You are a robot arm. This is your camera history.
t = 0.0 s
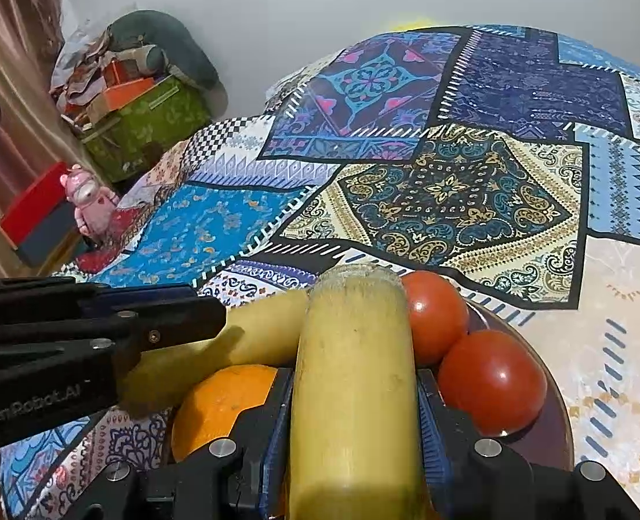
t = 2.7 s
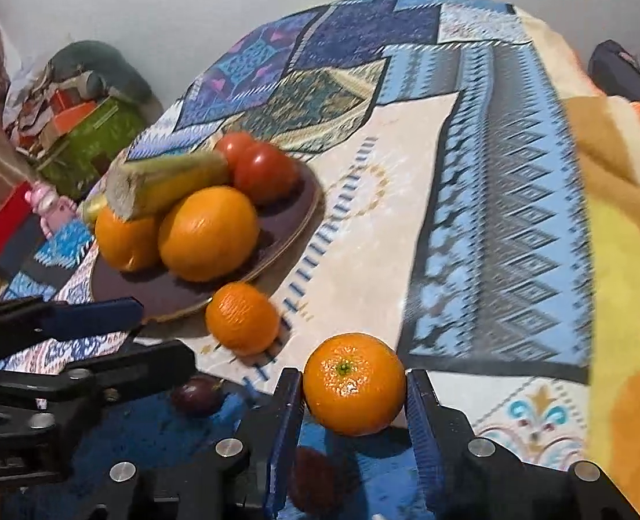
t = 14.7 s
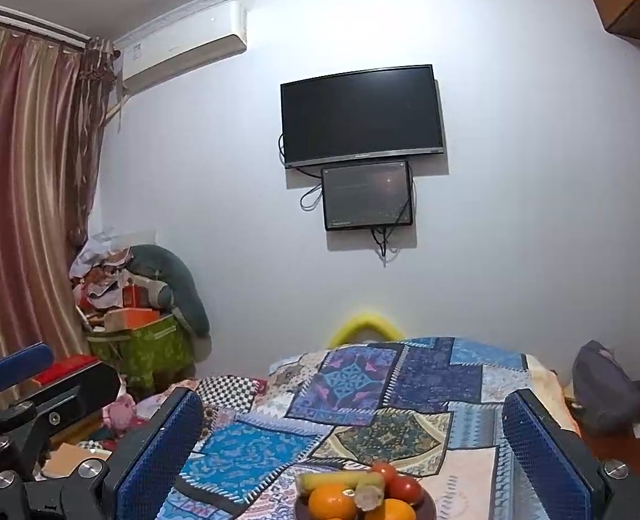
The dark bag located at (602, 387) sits 1.165 meters from the camera.
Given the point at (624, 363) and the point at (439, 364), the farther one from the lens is the point at (624, 363).
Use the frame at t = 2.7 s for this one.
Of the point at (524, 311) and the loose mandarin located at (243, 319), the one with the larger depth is the loose mandarin located at (243, 319).
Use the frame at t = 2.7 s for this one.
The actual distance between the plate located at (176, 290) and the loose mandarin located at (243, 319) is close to 0.089 meters.
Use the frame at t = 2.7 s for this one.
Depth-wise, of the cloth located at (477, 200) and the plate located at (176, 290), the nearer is the cloth.
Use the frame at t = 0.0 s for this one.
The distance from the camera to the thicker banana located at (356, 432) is 0.079 meters.
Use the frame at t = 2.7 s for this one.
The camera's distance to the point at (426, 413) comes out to 0.087 meters.
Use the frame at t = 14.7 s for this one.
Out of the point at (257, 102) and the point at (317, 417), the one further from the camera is the point at (257, 102).
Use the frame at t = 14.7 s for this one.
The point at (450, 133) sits 1.498 meters from the camera.
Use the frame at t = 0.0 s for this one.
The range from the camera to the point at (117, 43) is 1.215 meters.
